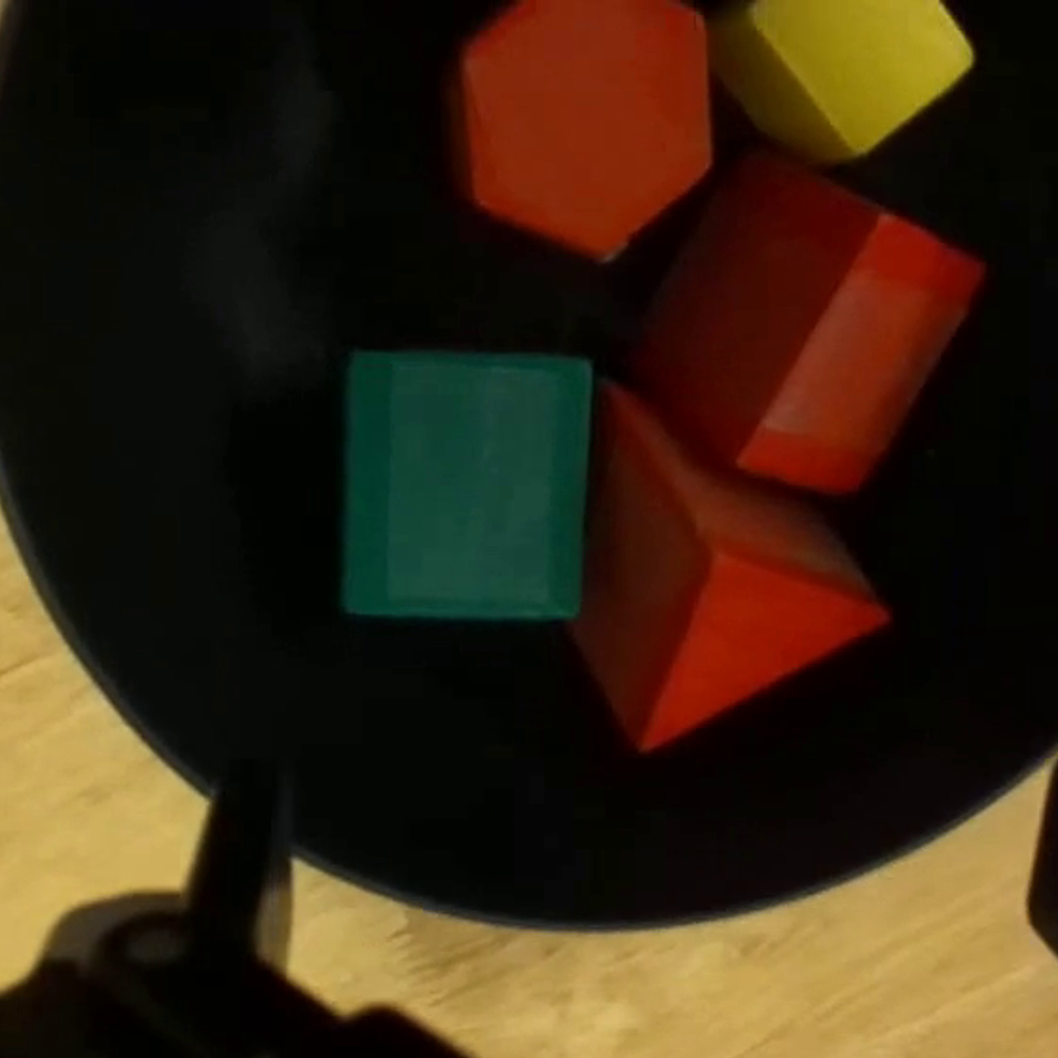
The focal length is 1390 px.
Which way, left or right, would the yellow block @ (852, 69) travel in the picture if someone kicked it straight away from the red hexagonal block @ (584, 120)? right
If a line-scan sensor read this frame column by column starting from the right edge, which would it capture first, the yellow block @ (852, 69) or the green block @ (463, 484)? the yellow block
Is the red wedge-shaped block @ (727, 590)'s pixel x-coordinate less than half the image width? no
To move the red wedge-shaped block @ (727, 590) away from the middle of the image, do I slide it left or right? right
